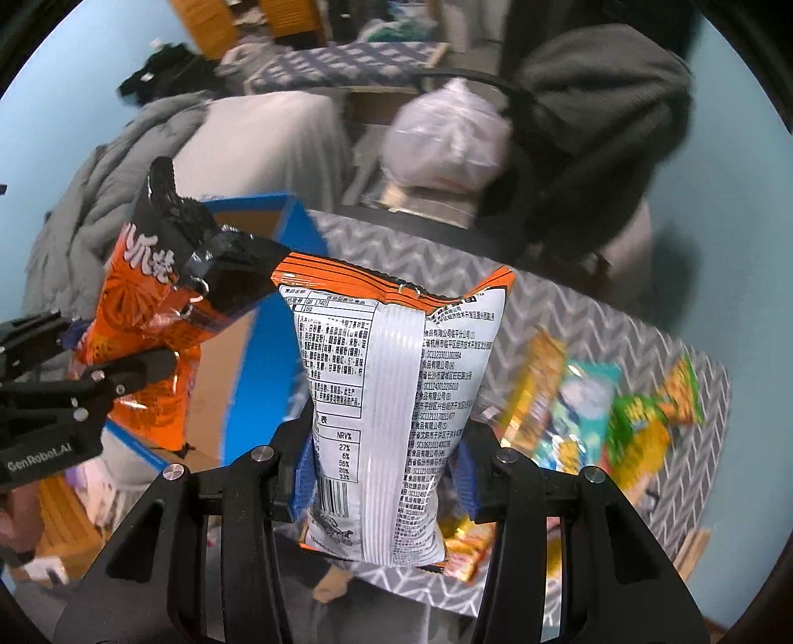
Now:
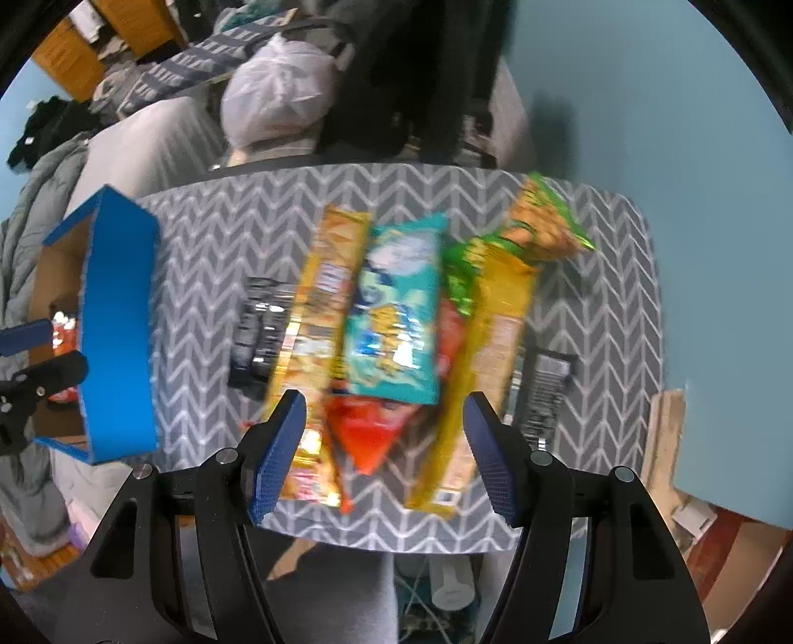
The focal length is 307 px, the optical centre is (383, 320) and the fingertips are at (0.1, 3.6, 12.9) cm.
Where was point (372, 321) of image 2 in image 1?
[558, 451]
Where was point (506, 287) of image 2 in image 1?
[655, 452]
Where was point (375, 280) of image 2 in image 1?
[565, 414]
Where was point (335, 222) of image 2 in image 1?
[549, 352]
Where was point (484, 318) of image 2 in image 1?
[637, 472]
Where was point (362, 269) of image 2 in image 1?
[555, 400]
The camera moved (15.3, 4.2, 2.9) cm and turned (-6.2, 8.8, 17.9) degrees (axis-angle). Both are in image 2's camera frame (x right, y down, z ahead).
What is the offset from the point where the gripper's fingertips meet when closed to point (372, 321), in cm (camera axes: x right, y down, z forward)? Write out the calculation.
In image 1: (558, 451)
Lens distortion: too large to triangulate
Estimated depth ≈ 22.9 cm
Right of the camera = (x - centre x) · depth / focal length = (372 - 383) · 22.9 / 307 = -0.8 cm
Down from the camera = (y - centre y) · depth / focal length = (321 - 320) · 22.9 / 307 = 0.1 cm
Offset = (right, down, depth) - fingertips = (-0.8, 0.1, 22.9) - (0.1, 3.6, 12.9) = (-0.9, -3.5, 10.0) cm
Between the fingers? no
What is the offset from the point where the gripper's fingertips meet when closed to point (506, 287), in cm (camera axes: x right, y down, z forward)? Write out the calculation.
In image 1: (655, 452)
Lens distortion: too large to triangulate
Estimated depth ≈ 18.5 cm
Right of the camera ≈ 7.9 cm
Down from the camera ≈ -2.1 cm
Offset = (right, down, depth) - fingertips = (7.9, -2.1, 18.5) - (0.1, 3.6, 12.9) = (7.8, -5.7, 5.6) cm
Between the fingers? no
